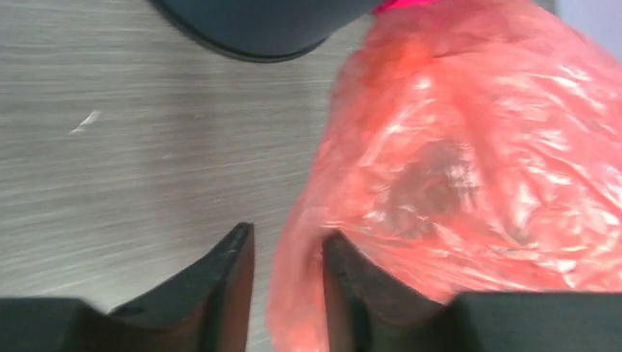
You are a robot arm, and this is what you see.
Prompt: In terms of depth, which comes first from the camera: pixel [173, 117] or pixel [226, 299]?
Response: pixel [226, 299]

Prompt: In terms of depth, which comes first from the camera: pixel [40, 56] or pixel [366, 16]?
Response: pixel [40, 56]

Prompt: Depth reading at pixel [57, 110]? I need it in cm.
Response: ~27.6cm

